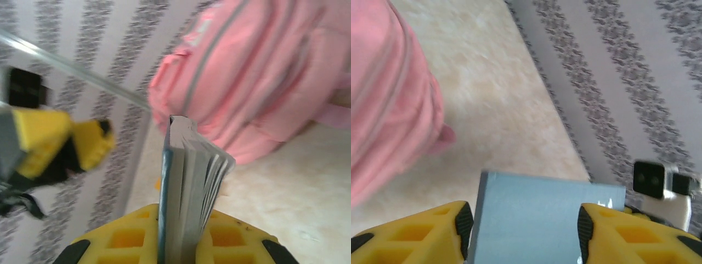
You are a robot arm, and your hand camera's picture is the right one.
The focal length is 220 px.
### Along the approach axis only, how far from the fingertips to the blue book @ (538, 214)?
2.4 in

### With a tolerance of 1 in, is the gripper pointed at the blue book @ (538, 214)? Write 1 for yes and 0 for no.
0

